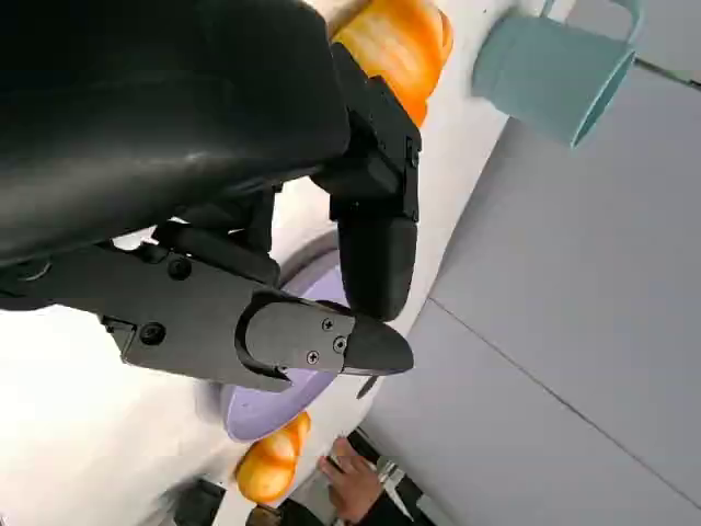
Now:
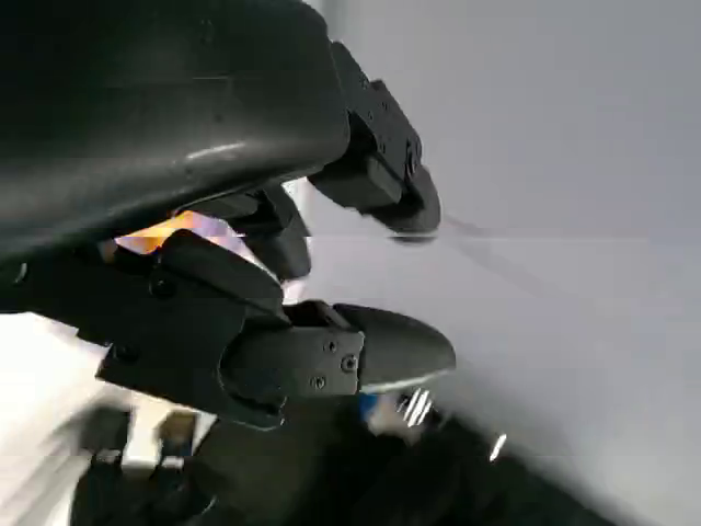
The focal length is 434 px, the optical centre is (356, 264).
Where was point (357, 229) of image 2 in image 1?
[457, 353]
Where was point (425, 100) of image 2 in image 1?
[559, 250]
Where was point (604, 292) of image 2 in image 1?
out of view
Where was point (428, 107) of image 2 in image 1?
[561, 257]
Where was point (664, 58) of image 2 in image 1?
out of view
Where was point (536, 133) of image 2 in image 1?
[673, 306]
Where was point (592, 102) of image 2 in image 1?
out of view
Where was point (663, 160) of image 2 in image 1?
out of view
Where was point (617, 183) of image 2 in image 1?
out of view
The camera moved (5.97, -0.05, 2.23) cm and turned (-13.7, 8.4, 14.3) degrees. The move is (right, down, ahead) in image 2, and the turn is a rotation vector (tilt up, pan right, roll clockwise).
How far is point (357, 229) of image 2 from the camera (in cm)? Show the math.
Same point in image 1: (457, 353)
Lens distortion: small
Without the rotation = (457, 353) rotated by (13.7, -8.4, -14.3) degrees = (396, 229)
Shift in x = 396 - 357 = 39 px
Pixels from centre = 396 - 356 = 40 px
Depth = (focal length * move right - pixels from centre * move ahead) / shift = (434 * 5.97 - 40 * 2.23) / 39 = (2590.98 - 89.2) / 39 = 2501.78 / 39 = 64.1 cm
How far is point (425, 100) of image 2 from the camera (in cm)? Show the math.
Same point in image 1: (559, 250)
Lens distortion: small
Without the rotation = (559, 250) rotated by (13.7, -8.4, -14.3) degrees = (472, 105)
Shift in x = 472 - 425 = 47 px
Pixels from centre = 472 - 356 = 116 px
Depth = (focal length * move right - pixels from centre * move ahead) / shift = (434 * 5.97 - 116 * 2.23) / 47 = (2590.98 - 258.68) / 47 = 2332.3 / 47 = 49.6 cm
